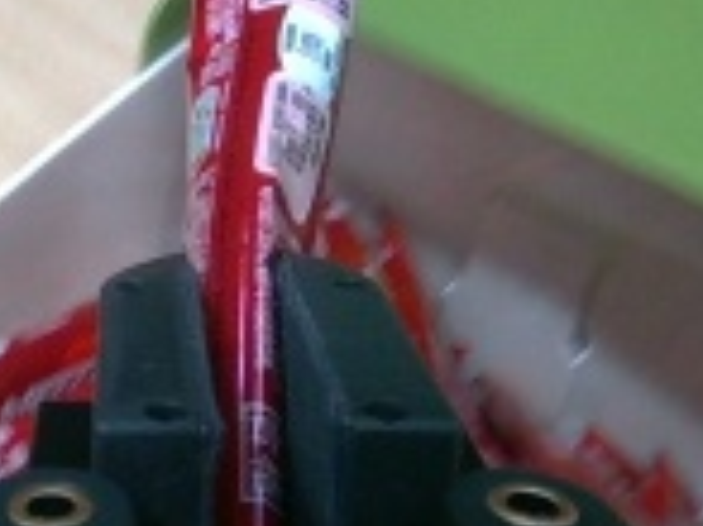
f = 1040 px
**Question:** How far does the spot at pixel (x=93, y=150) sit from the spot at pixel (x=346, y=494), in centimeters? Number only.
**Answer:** 13.1

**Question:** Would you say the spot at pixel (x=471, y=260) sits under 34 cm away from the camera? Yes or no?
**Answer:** yes

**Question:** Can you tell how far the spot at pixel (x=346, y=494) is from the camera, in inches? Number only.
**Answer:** 3.0

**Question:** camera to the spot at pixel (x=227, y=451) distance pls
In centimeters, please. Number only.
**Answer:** 9.1

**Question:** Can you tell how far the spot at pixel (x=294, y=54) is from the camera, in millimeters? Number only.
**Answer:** 112

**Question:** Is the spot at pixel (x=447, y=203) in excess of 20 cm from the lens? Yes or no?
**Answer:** yes

